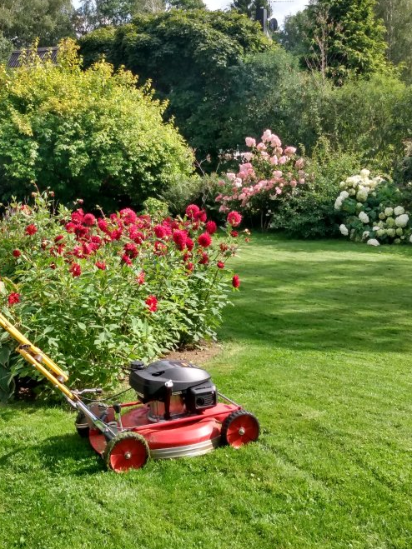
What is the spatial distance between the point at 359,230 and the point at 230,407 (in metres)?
10.1

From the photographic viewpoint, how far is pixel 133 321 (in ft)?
15.0

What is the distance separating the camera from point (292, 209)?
14.5 metres

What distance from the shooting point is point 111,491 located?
3.28 metres

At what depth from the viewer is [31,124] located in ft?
52.2

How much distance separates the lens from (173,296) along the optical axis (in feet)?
16.8

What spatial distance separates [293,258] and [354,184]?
3.76 metres

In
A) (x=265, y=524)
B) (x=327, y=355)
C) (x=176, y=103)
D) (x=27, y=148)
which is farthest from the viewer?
(x=176, y=103)

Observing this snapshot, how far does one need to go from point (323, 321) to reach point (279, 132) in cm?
1526

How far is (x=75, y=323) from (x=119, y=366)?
1.40 feet

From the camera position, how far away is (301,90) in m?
20.2

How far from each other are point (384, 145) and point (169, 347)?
15072 millimetres

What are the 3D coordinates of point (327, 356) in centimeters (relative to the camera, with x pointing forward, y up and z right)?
(562, -68, 100)

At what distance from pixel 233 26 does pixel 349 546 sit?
2670 centimetres

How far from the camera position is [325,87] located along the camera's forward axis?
19.9m

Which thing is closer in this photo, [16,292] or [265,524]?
[265,524]

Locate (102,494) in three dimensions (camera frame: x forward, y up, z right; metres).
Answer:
(3.24, -1.05, -0.49)

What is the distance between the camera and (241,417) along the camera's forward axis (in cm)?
372

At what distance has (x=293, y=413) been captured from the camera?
4.26 metres

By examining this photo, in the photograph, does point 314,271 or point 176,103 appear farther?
point 176,103

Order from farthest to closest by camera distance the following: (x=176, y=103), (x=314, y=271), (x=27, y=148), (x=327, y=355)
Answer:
1. (x=176, y=103)
2. (x=27, y=148)
3. (x=314, y=271)
4. (x=327, y=355)

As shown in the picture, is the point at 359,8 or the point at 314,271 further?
the point at 359,8

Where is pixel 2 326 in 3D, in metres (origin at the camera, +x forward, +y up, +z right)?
(3.59, -0.27, -1.07)
